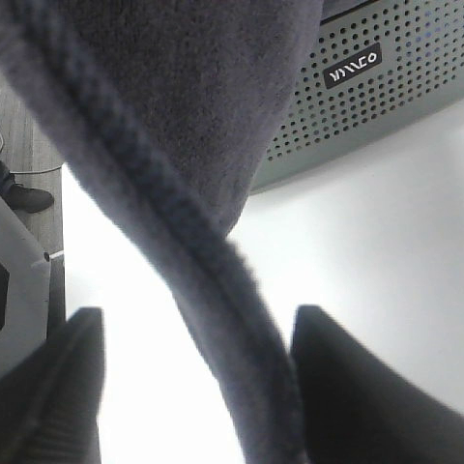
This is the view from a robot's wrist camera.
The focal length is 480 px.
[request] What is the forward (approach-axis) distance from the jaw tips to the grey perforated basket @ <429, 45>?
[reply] approximately 37.9 cm
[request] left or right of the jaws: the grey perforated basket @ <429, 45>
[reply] right
